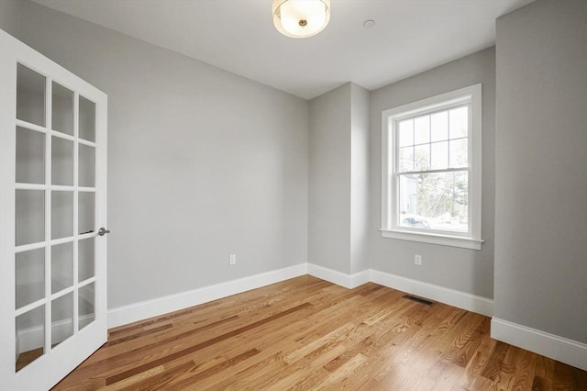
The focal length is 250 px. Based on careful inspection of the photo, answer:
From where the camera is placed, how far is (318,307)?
2746 millimetres

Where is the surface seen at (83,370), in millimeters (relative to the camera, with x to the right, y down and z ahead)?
(-1434, 1191, 1729)

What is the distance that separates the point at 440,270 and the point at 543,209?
125 centimetres

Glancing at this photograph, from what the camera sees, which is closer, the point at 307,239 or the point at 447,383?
the point at 447,383

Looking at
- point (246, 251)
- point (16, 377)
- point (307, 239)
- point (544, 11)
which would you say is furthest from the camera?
point (307, 239)

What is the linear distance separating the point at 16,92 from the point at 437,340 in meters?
3.35

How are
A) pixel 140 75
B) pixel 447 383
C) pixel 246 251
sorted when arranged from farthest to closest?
pixel 246 251 → pixel 140 75 → pixel 447 383

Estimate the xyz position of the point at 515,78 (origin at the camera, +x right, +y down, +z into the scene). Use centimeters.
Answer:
(181, -95, 206)

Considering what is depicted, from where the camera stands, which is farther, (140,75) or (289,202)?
(289,202)

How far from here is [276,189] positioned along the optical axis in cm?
357

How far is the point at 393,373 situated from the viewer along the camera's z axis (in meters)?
1.73

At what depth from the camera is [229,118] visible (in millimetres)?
3094

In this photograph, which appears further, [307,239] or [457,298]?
[307,239]

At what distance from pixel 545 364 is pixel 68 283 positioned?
344 cm

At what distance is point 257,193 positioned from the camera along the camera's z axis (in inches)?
132

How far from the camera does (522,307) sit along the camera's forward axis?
2031mm

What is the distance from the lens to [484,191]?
259 cm

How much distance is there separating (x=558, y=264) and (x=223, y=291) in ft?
10.1

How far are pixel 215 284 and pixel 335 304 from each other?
1.38 m

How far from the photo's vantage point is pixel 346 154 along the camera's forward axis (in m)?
3.39

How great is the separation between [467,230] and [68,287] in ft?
11.8

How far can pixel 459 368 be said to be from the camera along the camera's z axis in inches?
70.0

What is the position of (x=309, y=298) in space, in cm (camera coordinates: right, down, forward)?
(19, 121, 299)
